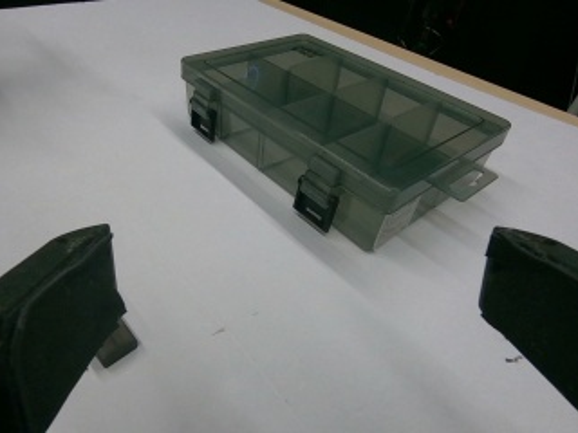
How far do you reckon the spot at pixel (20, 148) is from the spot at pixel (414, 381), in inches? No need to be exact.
Best guess: 11 in.
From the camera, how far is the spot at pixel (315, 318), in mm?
About 189 mm.
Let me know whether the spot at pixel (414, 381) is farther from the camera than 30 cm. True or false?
false
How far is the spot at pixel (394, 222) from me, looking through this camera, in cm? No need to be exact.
Its depth is about 22 cm.
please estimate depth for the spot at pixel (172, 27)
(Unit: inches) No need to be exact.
Depth: 19 in.
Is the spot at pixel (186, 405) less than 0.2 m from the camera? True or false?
true
